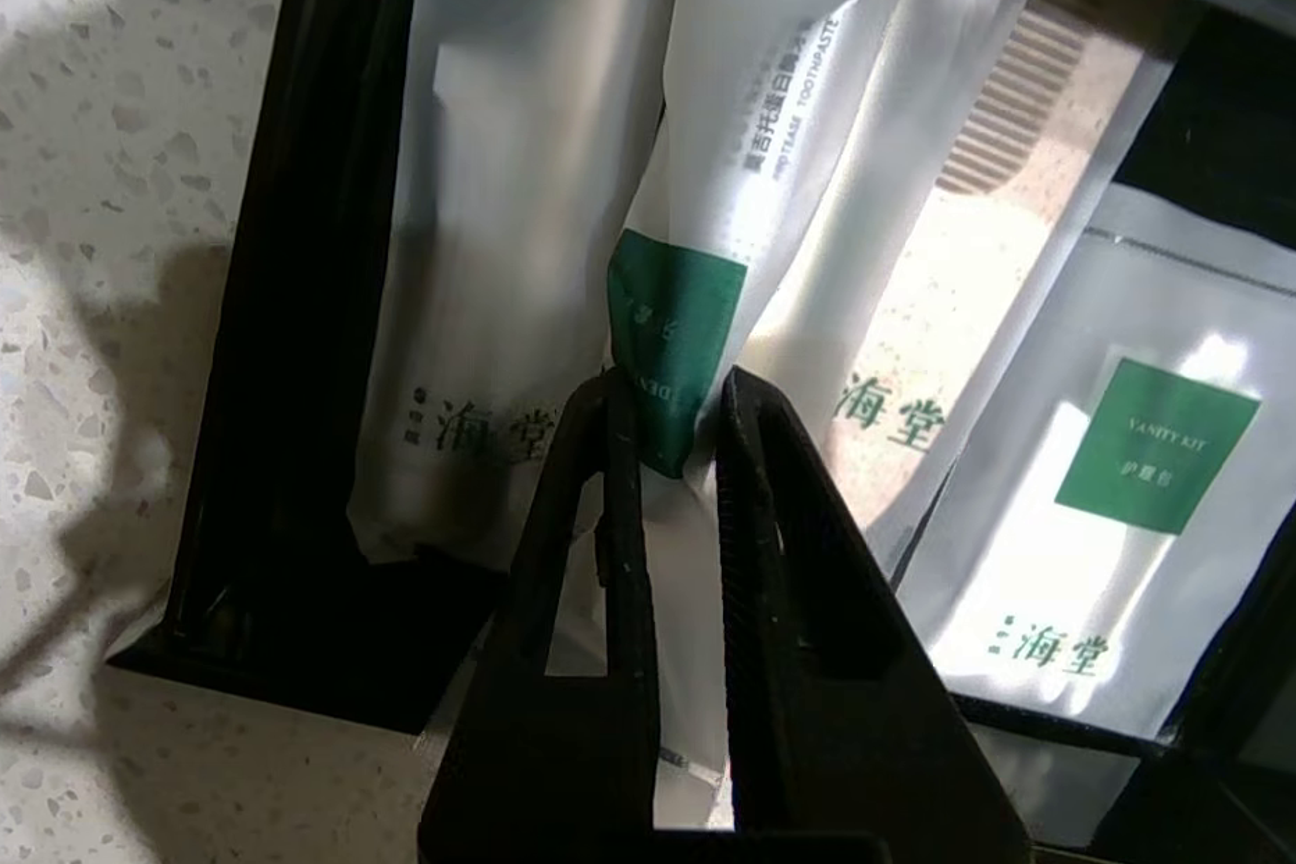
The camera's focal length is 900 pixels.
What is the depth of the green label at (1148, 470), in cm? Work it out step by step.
Actual size ≈ 2.8 cm
Opposite edges: (1125, 522), (1189, 379)
Size in pixels = √((1189 - 1125)² + (522 - 379)²) = 157 px
Depth = focal length × actual size / size in pixels = 900 × 2.8 / 157 = 16.1 cm
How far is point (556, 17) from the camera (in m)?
0.128
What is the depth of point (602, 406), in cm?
12.4
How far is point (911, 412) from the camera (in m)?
0.160
